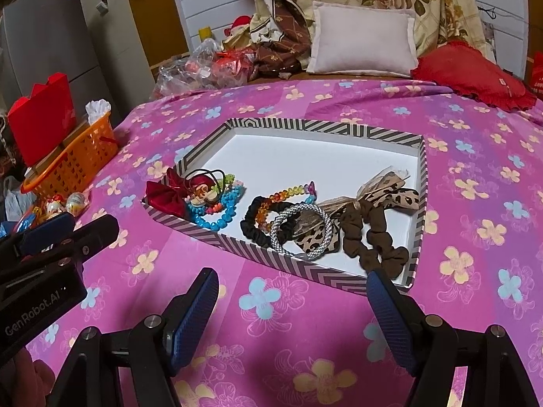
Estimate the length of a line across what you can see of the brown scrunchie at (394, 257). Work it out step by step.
True span ≈ 4.3 cm
Edge pixels: (347, 255), (388, 232)
Span in pixels = √((388 − 347)² + (255 − 232)²) = 47 px
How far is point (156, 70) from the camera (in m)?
1.131
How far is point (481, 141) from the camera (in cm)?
32.2
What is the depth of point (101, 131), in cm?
45.8
